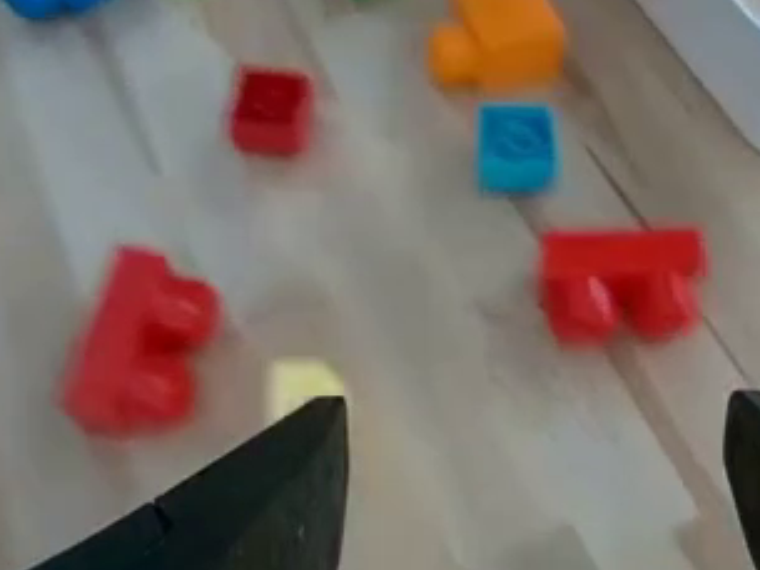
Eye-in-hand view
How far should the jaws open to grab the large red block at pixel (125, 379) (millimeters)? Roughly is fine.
Just about 36 millimetres.
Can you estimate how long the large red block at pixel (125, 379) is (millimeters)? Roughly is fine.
I make the large red block at pixel (125, 379) about 61 millimetres.
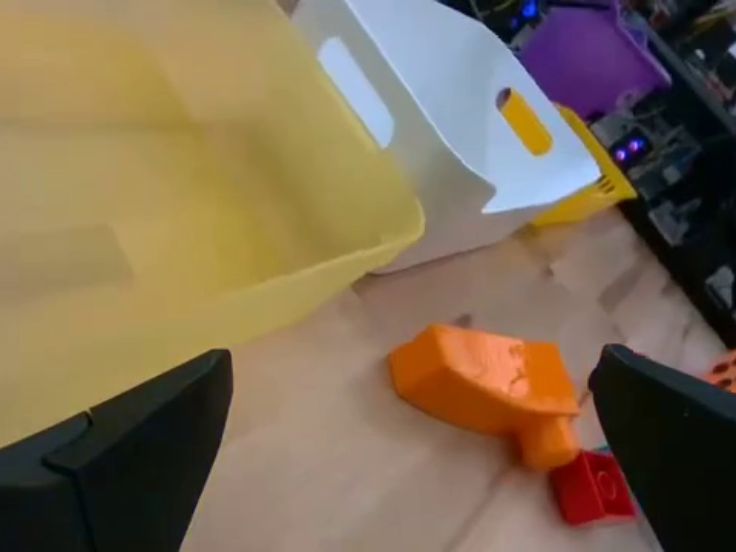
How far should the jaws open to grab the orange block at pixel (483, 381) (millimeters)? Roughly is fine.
Just about 49 millimetres.
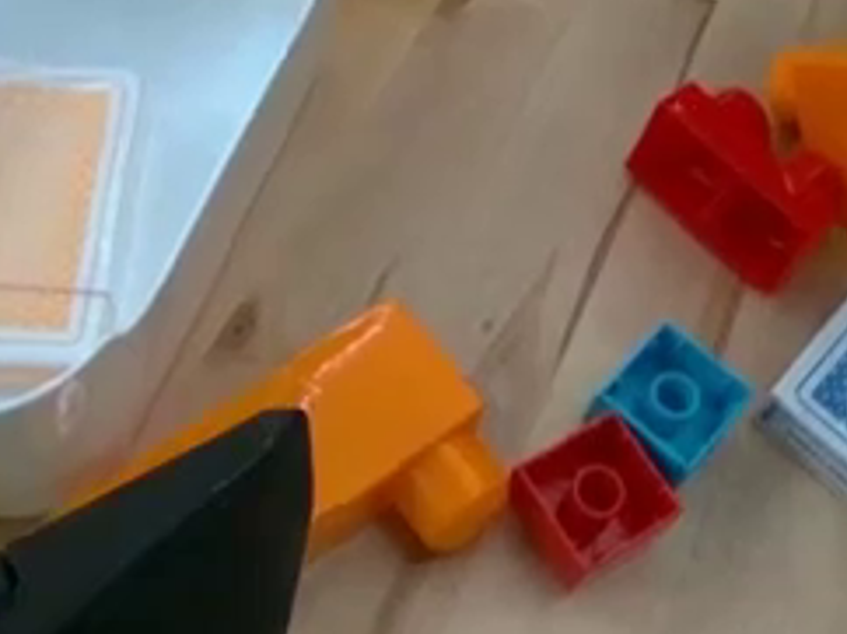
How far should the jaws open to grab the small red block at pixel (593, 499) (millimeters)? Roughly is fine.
Just about 36 millimetres.
